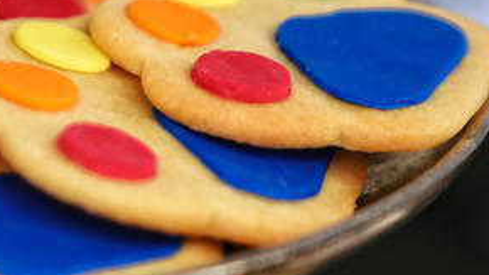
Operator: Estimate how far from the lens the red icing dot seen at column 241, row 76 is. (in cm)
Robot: 37.2 cm.
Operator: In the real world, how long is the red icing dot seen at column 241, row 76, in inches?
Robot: 0.7 in.
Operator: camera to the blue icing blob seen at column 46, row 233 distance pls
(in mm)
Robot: 346 mm.
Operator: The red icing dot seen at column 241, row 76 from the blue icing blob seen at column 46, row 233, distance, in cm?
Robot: 4.8 cm.
